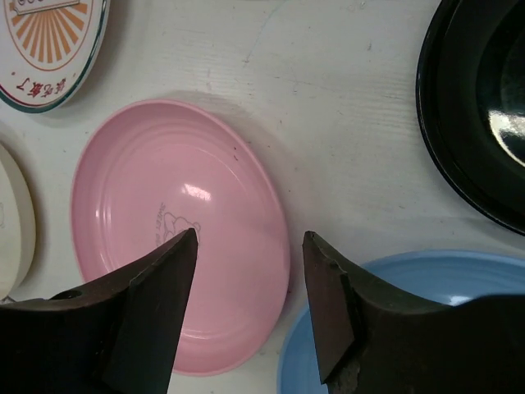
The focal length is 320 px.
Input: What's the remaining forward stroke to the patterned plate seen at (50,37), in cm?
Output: 21.4 centimetres
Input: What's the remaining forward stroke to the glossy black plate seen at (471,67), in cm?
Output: 5.9 centimetres
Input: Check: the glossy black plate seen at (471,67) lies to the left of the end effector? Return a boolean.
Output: false
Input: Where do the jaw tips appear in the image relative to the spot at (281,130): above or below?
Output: below
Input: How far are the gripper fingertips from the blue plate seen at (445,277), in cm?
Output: 10.7 centimetres
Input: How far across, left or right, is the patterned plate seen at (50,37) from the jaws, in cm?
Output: left: 18.7 centimetres
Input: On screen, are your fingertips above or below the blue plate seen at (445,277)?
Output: above
